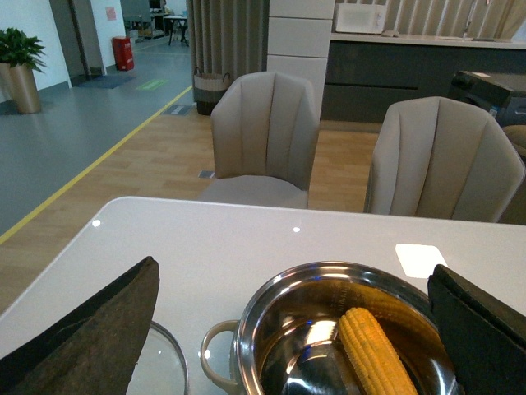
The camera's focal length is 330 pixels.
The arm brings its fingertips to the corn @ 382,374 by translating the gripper 11.7 cm right, 25.8 cm down and 12.8 cm forward.
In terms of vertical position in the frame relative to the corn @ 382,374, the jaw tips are further up.
